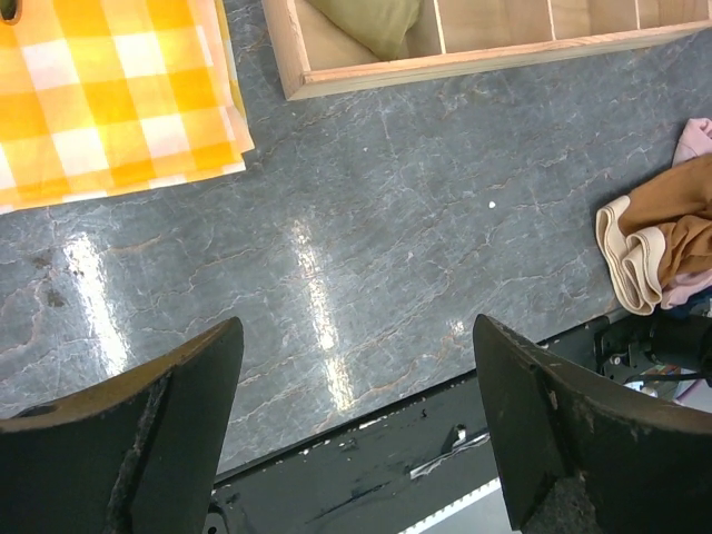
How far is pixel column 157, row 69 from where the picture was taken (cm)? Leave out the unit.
28.2
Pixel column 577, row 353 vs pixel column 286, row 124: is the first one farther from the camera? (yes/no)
yes
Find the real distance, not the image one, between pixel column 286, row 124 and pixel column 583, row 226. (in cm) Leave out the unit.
32.8
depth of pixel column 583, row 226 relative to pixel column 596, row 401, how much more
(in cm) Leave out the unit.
38.4
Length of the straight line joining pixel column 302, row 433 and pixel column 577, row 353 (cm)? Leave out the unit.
31.2
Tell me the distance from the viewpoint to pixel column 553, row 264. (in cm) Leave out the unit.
44.8
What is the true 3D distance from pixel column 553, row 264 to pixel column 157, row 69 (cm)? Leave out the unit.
39.1
